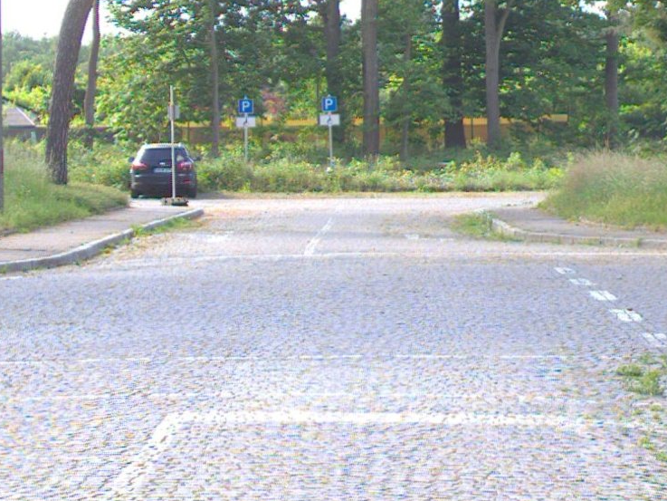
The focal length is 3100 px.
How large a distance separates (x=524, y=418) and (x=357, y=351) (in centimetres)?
449

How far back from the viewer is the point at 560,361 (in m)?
20.5

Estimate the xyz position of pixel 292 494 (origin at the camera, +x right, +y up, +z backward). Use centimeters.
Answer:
(-17, -103, -1319)

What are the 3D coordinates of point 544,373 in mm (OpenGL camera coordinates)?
(1334, -775, -19645)

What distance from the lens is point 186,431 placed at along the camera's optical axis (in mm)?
15849

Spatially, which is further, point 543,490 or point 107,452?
point 107,452

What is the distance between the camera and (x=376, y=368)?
20.2m

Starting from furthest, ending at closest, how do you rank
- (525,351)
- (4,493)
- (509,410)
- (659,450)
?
(525,351) → (509,410) → (659,450) → (4,493)

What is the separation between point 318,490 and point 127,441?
7.46 ft

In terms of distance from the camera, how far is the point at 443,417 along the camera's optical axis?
16.8 m

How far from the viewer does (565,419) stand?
55.3 ft

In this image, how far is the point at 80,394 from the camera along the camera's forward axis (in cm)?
1835

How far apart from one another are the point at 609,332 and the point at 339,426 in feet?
25.0

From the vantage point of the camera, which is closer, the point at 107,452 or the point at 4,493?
the point at 4,493

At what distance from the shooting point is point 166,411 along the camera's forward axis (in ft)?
55.6

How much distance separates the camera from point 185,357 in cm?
2120

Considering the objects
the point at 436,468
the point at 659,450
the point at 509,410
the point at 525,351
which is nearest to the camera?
the point at 436,468

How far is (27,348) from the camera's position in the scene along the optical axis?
74.0 feet

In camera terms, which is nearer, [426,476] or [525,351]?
[426,476]

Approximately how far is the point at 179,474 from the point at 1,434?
91.1 inches

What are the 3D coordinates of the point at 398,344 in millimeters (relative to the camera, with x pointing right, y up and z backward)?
(466, -665, -22167)

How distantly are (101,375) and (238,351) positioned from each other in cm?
169

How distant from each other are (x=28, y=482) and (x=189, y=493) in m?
0.91
